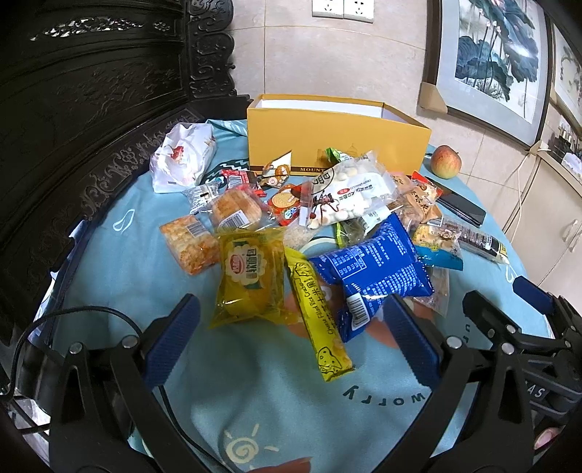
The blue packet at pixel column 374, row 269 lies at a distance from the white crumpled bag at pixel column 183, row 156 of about 34 cm.
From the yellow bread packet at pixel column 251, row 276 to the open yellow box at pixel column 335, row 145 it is 26 cm.
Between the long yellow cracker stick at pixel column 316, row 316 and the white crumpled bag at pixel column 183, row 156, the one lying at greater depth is the white crumpled bag.
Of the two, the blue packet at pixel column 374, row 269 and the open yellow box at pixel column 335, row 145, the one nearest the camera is the blue packet.
